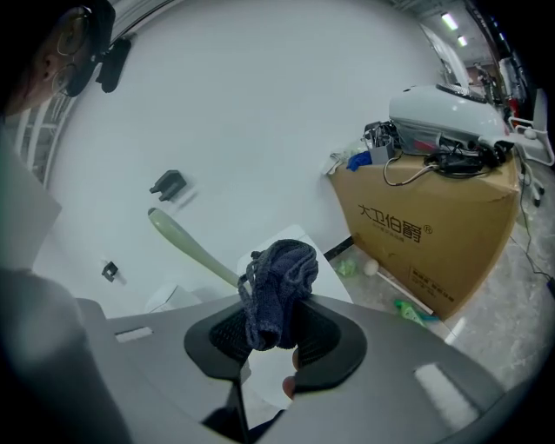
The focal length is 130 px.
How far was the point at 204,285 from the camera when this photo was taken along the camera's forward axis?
2.827 feet

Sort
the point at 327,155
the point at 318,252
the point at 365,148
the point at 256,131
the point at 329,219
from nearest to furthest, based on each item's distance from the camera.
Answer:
the point at 318,252
the point at 365,148
the point at 256,131
the point at 327,155
the point at 329,219

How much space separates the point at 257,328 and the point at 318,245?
91.0 centimetres

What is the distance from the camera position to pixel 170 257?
75.0 cm

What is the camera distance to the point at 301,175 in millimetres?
739

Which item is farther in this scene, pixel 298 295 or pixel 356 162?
pixel 356 162

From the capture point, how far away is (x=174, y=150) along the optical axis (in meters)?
0.57

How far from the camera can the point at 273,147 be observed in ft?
2.18

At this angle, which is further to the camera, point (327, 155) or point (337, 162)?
point (327, 155)

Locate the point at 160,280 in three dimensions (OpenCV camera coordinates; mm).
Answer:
(-943, 460, 787)

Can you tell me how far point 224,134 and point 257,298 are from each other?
78.2 centimetres

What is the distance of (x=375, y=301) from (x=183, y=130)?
1.42 metres

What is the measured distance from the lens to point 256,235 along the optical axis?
0.81m

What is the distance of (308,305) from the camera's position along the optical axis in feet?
0.26

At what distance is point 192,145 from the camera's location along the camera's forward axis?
58.6 centimetres

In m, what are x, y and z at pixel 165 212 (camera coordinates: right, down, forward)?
(-0.692, -0.065, 0.669)

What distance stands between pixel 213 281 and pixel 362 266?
3.513 ft

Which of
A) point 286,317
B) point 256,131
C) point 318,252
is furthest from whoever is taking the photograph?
point 256,131

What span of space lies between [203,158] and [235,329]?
0.79m

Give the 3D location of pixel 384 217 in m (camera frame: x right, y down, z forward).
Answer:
(0.460, -0.022, 0.471)

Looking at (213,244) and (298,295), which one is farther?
(213,244)

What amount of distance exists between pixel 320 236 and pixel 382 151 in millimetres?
643

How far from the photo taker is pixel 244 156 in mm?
657
